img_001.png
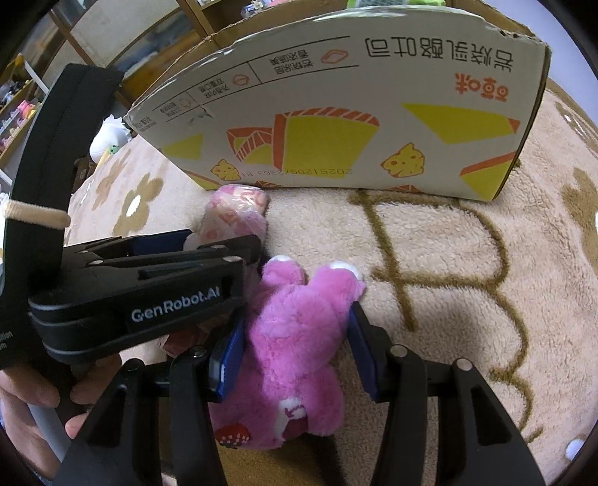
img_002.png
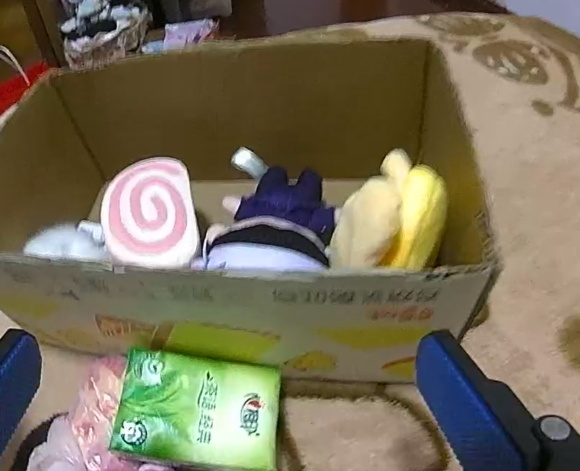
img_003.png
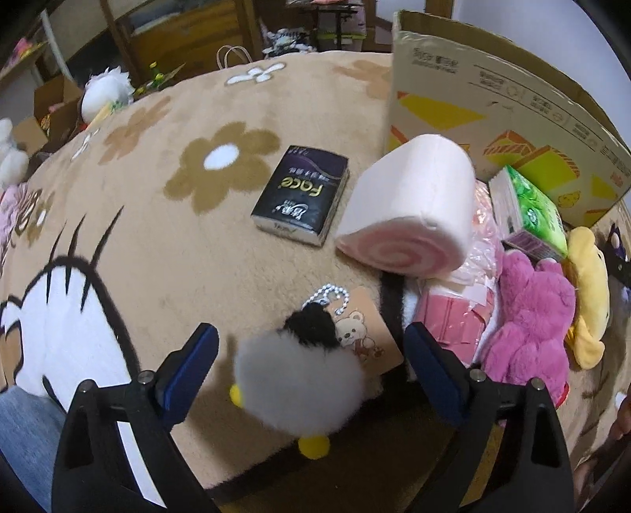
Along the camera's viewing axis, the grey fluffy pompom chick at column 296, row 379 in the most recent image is 9 cm out.
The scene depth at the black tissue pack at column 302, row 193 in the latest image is 15 cm.
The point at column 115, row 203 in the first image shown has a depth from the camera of 29 cm.
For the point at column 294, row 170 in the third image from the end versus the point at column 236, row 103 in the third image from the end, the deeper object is the point at column 294, row 170 in the third image from the end.
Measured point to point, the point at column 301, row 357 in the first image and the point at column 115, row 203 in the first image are 39 cm apart.
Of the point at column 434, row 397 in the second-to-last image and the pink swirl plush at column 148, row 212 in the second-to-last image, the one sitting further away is the pink swirl plush at column 148, row 212 in the second-to-last image.
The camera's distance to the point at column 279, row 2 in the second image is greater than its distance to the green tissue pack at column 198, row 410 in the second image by 151 cm.
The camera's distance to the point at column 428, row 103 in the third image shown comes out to 12 cm.
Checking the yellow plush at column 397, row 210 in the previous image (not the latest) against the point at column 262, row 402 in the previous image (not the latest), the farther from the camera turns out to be the point at column 262, row 402 in the previous image (not the latest).
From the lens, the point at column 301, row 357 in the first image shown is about 9 cm away.
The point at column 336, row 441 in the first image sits 9 cm from the camera.
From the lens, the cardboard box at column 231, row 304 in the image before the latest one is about 16 cm away.
